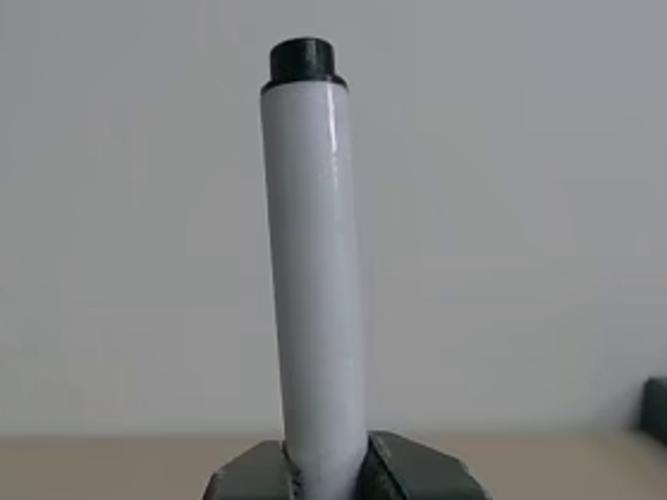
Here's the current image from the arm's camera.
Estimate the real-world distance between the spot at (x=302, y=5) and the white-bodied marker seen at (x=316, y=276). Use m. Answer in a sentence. In the real scene, the spot at (x=302, y=5) and the white-bodied marker seen at (x=316, y=276) are separated by 0.52 m, point to point.
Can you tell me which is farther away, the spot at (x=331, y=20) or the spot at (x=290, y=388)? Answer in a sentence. When the spot at (x=331, y=20) and the spot at (x=290, y=388) are compared by camera distance, the farther is the spot at (x=331, y=20).
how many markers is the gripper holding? just one
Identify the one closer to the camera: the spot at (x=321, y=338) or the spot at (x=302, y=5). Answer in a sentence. Comparing the spot at (x=321, y=338) and the spot at (x=302, y=5), the smaller distance from the camera belongs to the spot at (x=321, y=338).
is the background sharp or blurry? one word blurry
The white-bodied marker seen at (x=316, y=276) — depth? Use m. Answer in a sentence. In this image, the depth of the white-bodied marker seen at (x=316, y=276) is roughly 0.09 m.
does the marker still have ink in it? Can't tell from a photo how much ink is left in it.
